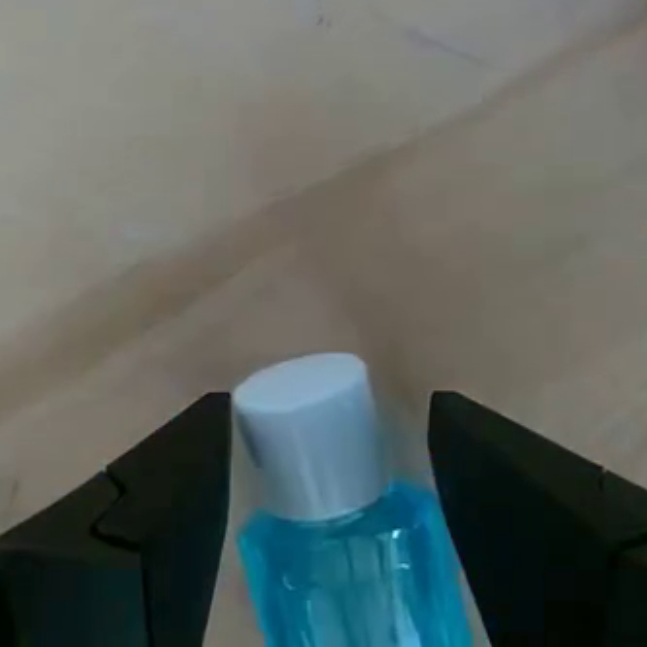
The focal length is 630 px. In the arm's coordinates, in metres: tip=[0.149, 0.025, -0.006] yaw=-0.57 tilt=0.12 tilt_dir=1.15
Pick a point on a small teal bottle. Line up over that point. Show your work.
Small teal bottle: at (323, 533)
Spot straight below the gripper: (327, 413)
Gap right in the picture ≈ -0.001 m
Gap up in the picture ≈ -0.020 m
Picture right, in the arm's axes = (cos(yaw), sin(yaw)) = (cos(-0.57), sin(-0.57)) = (0.842, -0.540)
Picture up, in the arm's axes = (-sin(yaw), cos(yaw)) = (0.540, 0.842)
Move = gap right * picture right + gap up * picture up = -0.001 * (0.842, -0.540) + (-0.020) * (0.540, 0.842) = (-0.012, -0.016) m
Target = tip + move = (0.149, 0.025) + (-0.012, -0.016) = (0.137, 0.009) m
Length of the move = sqrt((-0.012)^2 + (-0.016)^2) = 0.02000 m
Lined up already (within 0.02 m)? 0.02000 >= 0.02, so no
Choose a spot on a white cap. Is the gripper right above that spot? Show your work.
White cap: at (307, 424)
Spot straight below the gripper: (327, 413)
Gap right in the picture ≈ -0.004 m
Gap up in the picture ≈ 0.000 m
Picture right, in the arm's axes = (cos(yaw), sin(yaw)) = (cos(-0.57), sin(-0.57)) = (0.842, -0.540)
Picture up, in the arm's axes = (-sin(yaw), cos(yaw)) = (0.540, 0.842)
Move = gap right * picture right + gap up * picture up = -0.004 * (0.842, -0.540) + 0.000 * (0.540, 0.842) = (-0.003, 0.002) m
Target = tip + move = (0.149, 0.025) + (-0.003, 0.002) = (0.146, 0.027) m
Length of the move = sqrt((-0.003)^2 + 0.002^2) = 0.004 m
Lined up (within 0.02 m)? 0.004 < 0.02, so yes
